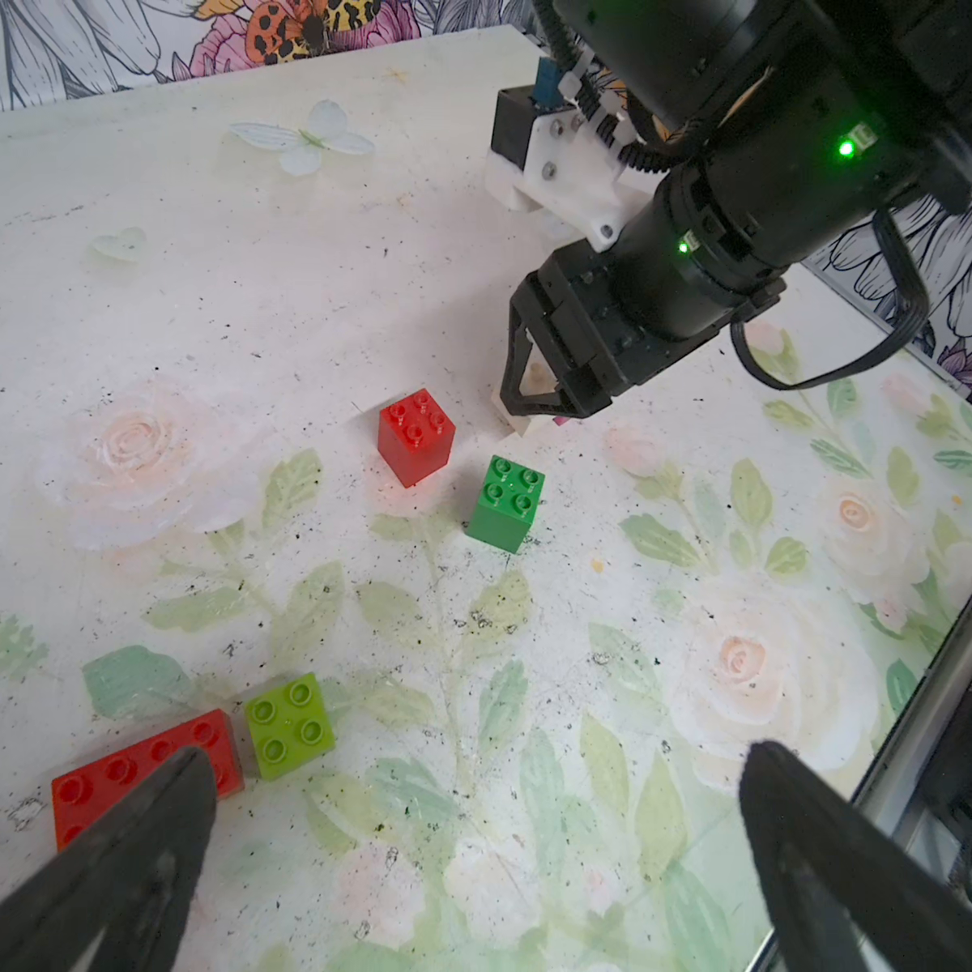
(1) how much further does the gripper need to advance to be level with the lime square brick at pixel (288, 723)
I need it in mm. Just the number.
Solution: 101
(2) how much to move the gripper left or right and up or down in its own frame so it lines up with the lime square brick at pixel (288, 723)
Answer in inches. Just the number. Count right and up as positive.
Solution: (-3.3, -4.3)
